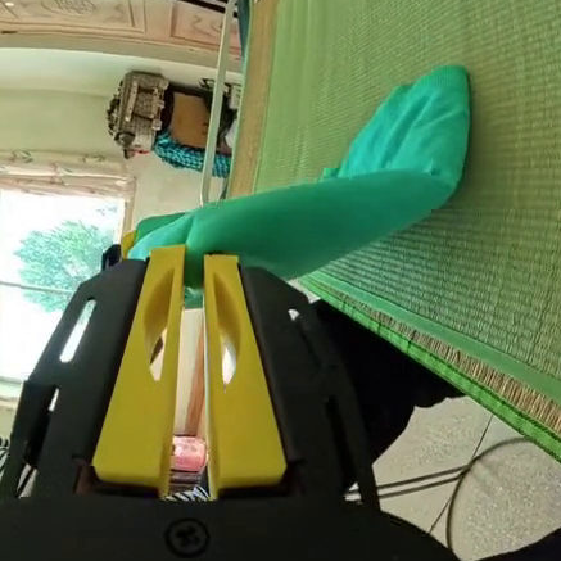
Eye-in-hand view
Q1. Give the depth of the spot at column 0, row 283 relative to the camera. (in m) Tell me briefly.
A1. Roughly 2.89 meters.

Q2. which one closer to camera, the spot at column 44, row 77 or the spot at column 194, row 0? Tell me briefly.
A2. The closer one is the spot at column 194, row 0.

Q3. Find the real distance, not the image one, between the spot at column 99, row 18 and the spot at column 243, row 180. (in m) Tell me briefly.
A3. They're about 1.44 meters apart.

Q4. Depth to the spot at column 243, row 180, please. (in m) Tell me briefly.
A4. Maybe 1.12 meters.

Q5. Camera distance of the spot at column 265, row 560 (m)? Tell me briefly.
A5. I'd estimate 0.05 meters.

